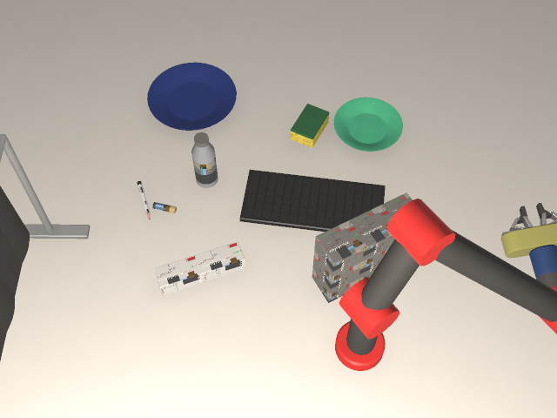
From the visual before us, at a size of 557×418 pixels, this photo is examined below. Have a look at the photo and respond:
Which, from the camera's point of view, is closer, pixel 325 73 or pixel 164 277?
pixel 164 277

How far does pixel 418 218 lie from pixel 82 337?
0.715 meters

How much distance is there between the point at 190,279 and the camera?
1456 mm

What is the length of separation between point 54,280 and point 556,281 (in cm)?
98.0

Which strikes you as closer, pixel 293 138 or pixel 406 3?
pixel 293 138

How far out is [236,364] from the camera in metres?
1.395

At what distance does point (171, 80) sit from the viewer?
5.784 feet

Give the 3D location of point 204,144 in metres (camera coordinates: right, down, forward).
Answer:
(-0.151, -0.131, 1.497)

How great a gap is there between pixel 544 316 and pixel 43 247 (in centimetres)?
99.9

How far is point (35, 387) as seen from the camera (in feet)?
4.498

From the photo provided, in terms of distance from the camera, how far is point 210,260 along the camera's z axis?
147.0 cm

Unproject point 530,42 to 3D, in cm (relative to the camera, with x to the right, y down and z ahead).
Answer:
(63.7, -42.1, 184.8)

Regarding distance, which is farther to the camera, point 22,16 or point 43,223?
point 22,16

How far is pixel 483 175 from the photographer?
1630mm

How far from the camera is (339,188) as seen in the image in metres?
1.590

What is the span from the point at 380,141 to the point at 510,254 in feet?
1.367

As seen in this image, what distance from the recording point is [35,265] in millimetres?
1508
